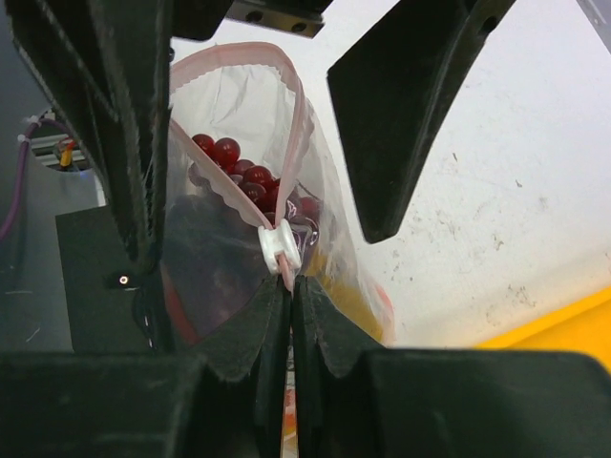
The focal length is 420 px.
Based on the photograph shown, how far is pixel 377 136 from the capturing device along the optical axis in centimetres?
15.4

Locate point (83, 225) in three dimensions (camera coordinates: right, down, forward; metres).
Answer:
(-0.232, -0.003, 0.427)

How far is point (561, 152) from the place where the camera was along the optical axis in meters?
0.581

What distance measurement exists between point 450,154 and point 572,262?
20.3 centimetres

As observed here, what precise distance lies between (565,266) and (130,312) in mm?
510

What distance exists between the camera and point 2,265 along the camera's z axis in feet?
1.338

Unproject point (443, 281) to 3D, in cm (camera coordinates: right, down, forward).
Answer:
(15.9, 6.0, 48.1)

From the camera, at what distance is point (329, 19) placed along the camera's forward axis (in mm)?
598

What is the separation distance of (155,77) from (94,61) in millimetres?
22

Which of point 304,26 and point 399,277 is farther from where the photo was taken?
point 399,277

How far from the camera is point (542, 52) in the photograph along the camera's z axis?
25.52 inches

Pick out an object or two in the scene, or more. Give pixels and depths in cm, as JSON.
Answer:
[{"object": "slider", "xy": [280, 250], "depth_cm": 12.7}]

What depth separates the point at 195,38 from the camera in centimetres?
14.4

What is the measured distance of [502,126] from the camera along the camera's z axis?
1.901 feet

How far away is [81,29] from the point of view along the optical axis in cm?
9.6

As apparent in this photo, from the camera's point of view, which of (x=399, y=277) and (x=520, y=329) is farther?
(x=399, y=277)

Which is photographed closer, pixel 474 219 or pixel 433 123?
pixel 433 123

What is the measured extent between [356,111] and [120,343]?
13.64 inches
